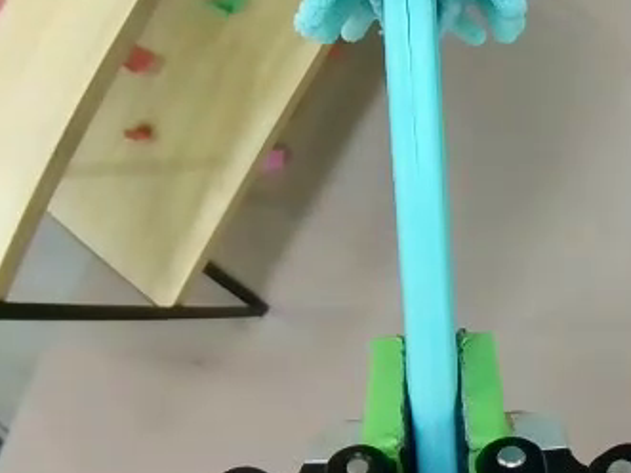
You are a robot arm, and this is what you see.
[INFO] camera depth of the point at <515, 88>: 57.3 cm
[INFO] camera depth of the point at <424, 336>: 12.5 cm
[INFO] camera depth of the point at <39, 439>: 73.2 cm
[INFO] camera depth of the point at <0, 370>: 193.9 cm
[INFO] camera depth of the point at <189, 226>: 49.1 cm
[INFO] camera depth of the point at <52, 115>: 31.8 cm
